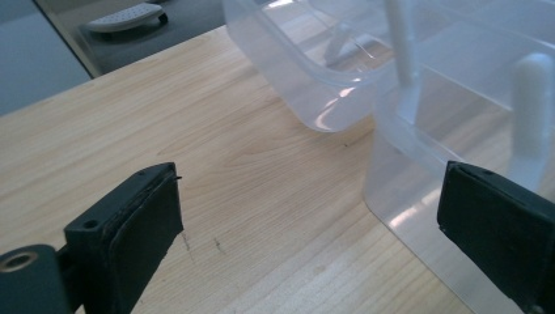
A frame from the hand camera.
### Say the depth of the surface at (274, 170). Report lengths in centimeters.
25.9

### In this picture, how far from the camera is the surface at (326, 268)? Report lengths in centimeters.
20.2

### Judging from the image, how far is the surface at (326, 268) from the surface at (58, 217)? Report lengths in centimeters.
23.4

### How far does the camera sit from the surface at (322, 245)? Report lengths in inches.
8.4

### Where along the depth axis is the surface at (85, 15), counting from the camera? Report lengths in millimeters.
1574

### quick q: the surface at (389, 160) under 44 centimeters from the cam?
yes

